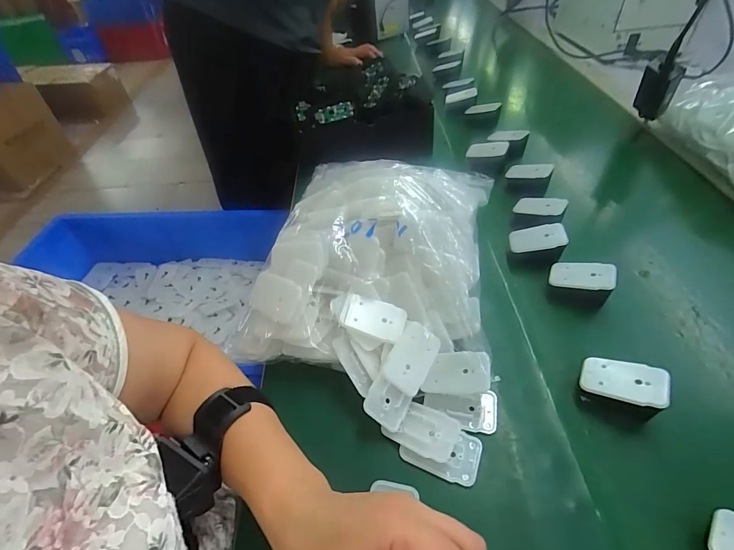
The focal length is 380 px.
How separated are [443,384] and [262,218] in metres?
0.56

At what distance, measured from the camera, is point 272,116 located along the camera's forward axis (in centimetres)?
66.3

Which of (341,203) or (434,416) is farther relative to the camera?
(341,203)

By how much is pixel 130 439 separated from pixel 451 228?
34.9 centimetres

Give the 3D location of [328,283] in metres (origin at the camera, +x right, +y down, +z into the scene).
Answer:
(-0.045, 0.009, 0.432)

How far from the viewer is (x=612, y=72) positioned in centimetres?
89.6

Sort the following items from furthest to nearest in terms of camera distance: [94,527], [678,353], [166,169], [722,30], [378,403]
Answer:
1. [166,169]
2. [722,30]
3. [678,353]
4. [378,403]
5. [94,527]

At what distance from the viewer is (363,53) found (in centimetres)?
99.5

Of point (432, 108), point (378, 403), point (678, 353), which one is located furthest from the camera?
point (432, 108)

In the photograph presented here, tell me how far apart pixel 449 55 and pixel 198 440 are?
3.357ft

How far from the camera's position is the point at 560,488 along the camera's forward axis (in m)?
0.32

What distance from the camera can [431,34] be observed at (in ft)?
3.67

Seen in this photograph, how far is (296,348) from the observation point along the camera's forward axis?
0.39 m

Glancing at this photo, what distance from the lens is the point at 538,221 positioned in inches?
20.16

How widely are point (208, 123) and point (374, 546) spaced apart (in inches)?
30.41

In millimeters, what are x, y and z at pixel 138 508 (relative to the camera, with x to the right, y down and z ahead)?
(-118, 121, 194)

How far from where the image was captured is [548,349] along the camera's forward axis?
1.373 ft

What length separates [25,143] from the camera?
1713 mm

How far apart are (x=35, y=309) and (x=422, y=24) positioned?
124.5 centimetres

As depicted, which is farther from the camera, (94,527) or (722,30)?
(722,30)

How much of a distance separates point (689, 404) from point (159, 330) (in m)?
0.50

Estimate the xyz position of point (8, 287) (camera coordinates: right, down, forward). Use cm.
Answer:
(-17.8, 0.6, 18.7)

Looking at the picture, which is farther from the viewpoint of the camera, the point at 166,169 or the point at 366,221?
the point at 166,169
